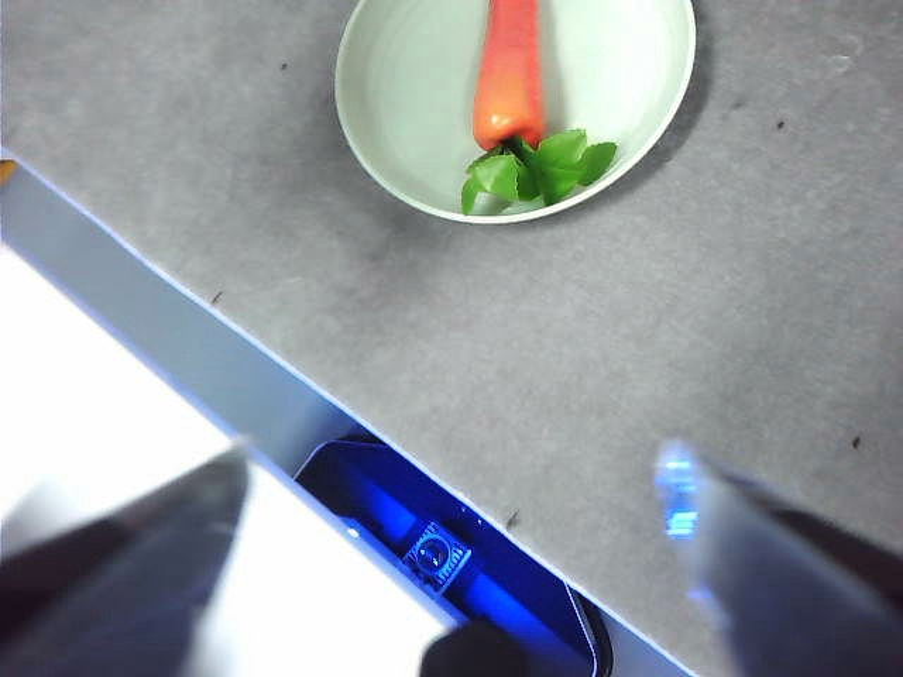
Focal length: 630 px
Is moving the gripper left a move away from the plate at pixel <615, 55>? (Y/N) Y.
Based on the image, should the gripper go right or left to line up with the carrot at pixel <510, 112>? Right.
